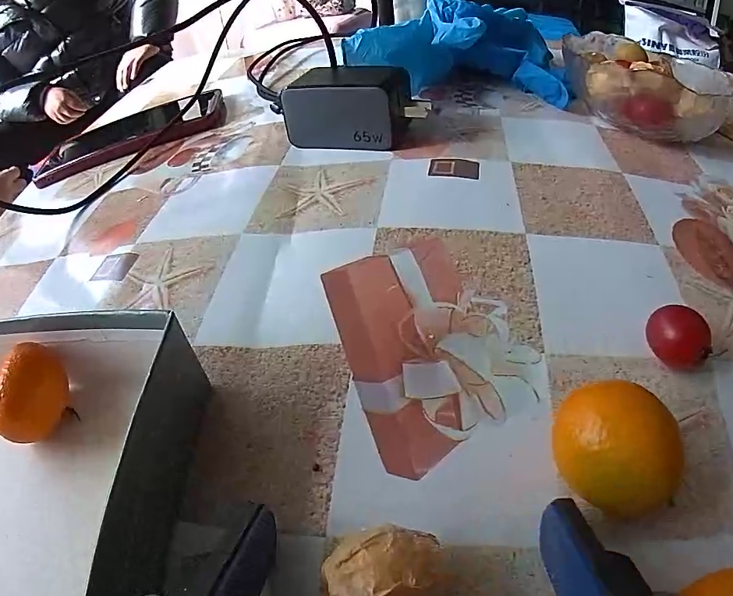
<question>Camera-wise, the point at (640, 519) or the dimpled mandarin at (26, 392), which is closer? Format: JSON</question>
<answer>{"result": "point at (640, 519)"}</answer>
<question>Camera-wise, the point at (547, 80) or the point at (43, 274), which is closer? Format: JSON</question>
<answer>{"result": "point at (43, 274)"}</answer>
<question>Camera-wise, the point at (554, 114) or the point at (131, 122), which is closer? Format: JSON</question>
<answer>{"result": "point at (554, 114)"}</answer>
